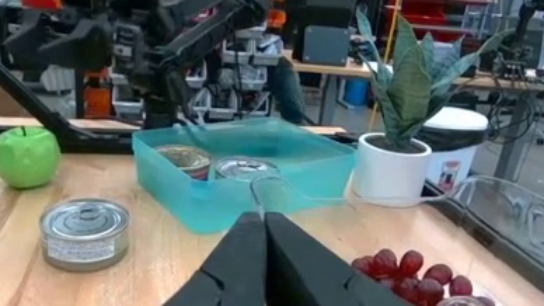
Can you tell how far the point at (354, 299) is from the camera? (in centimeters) 6.6 centimeters
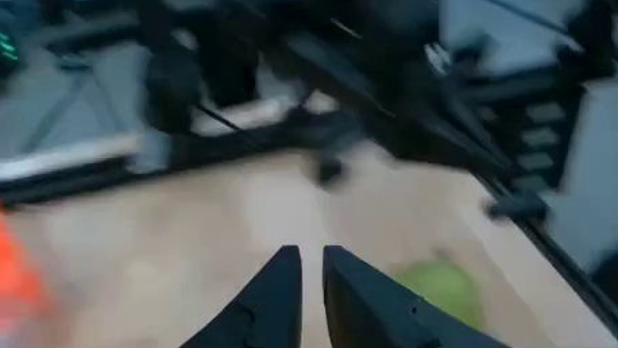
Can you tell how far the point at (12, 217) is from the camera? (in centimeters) 60.2 centimeters
